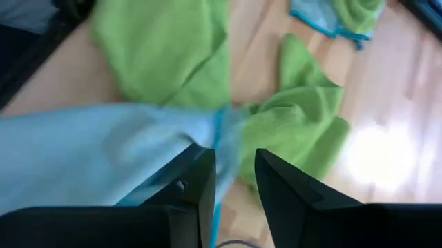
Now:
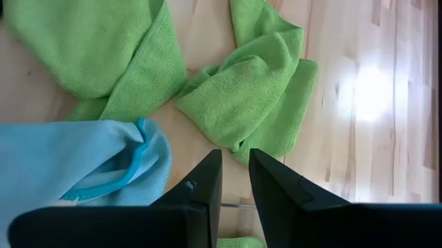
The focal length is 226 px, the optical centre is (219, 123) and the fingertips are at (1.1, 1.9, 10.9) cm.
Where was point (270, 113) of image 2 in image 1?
[297, 160]
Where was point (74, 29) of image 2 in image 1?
[146, 45]
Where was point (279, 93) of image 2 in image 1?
[309, 144]
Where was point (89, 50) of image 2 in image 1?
[153, 65]
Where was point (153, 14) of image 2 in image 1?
[214, 46]
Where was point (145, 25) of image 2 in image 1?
[204, 55]
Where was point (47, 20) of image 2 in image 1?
[125, 34]
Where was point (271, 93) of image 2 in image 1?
[303, 142]
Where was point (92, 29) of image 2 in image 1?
[160, 48]
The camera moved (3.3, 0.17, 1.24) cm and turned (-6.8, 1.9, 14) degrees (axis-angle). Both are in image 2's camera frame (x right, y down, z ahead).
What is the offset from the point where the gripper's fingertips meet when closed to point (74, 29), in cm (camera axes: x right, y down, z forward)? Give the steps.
In image 1: (146, 45)
Lens distortion: small
Without the rotation = (146, 45) rotated by (6.8, -1.9, -14) degrees = (113, 35)
Parallax in x = 113 - 74 = 39 px
Pixels from centre = 113 - 219 = -106 px
Depth = (focal length * move right - pixels from centre * move ahead) / parallax = (226 * 3.3 - (-106) * 1.24) / 39 = (745.8 - (-131.44)) / 39 = 877.24 / 39 = 22.5 cm
Right of the camera ~ -14.6 cm
Down from the camera ~ -9.6 cm
Offset = (right, down, depth) - fingertips = (-14.6, -9.6, 22.5) - (1.1, 1.9, 10.9) = (-15.7, -11.5, 11.6) cm
Is that point where the fingertips would close? no
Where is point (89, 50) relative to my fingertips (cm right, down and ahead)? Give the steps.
In image 1: (153, 65)
Lens distortion: small
Without the rotation = (153, 65) rotated by (6.8, -1.9, -14) degrees = (126, 55)
Parallax in x = 126 - 89 = 37 px
Pixels from centre = 126 - 219 = -93 px
Depth = (focal length * move right - pixels from centre * move ahead) / parallax = (226 * 3.3 - (-93) * 1.24) / 37 = (745.8 - (-115.32)) / 37 = 861.12 / 37 = 23.3 cm
Right of the camera ~ -13.6 cm
Down from the camera ~ -7.7 cm
Offset = (right, down, depth) - fingertips = (-13.6, -7.7, 23.3) - (1.1, 1.9, 10.9) = (-14.7, -9.6, 12.4) cm
Is that point where the fingertips would close? no
